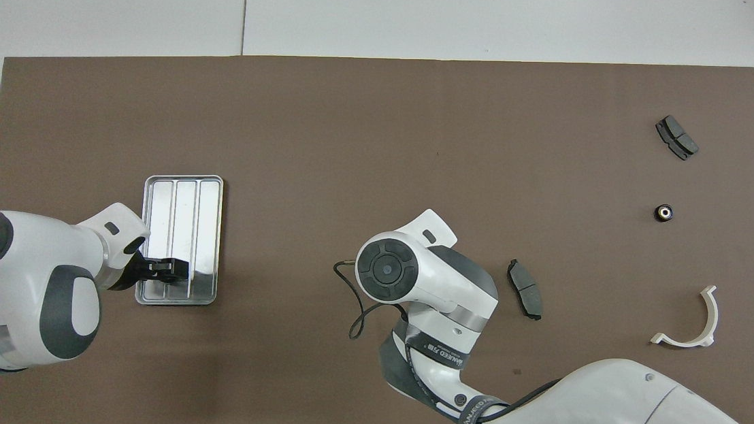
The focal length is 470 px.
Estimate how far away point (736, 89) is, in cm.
92.7
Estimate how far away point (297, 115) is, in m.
0.91
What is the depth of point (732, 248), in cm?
88.6
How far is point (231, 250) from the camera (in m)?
0.86
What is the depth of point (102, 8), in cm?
95.1
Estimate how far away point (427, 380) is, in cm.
54.1
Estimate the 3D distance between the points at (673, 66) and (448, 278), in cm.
72.1
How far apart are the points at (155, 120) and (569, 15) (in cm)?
85.4
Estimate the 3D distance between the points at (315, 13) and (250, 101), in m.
0.22
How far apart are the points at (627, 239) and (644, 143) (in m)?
0.19
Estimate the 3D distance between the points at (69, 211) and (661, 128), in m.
1.15
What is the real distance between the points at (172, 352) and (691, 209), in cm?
100.2
